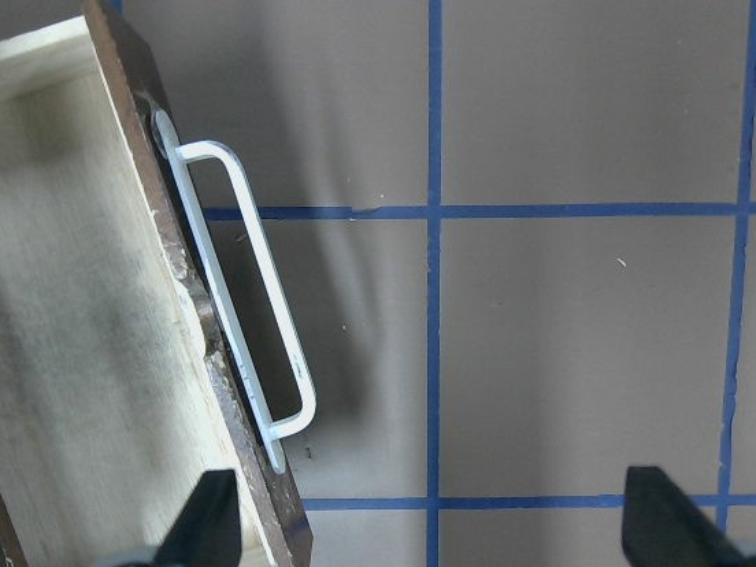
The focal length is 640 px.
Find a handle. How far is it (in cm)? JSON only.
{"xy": [180, 154], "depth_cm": 33.3}
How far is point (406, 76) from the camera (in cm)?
47.9
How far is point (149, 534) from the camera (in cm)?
40.7
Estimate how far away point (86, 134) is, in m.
0.373
